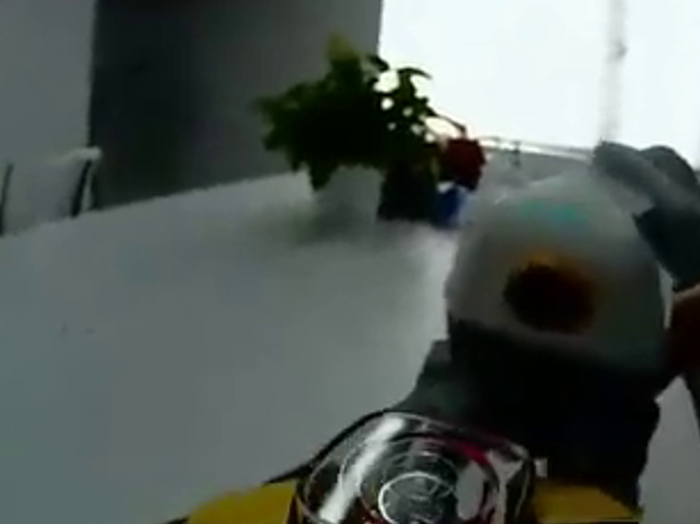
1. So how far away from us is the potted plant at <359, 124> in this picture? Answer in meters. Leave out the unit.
0.877
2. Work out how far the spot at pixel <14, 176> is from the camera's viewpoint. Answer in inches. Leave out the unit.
32.9
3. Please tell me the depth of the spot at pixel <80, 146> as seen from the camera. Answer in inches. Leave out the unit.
91.8
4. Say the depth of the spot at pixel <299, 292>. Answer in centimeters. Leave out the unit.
60.9
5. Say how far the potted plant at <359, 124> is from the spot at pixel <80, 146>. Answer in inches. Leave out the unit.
84.3
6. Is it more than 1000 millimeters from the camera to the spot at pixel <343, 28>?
yes
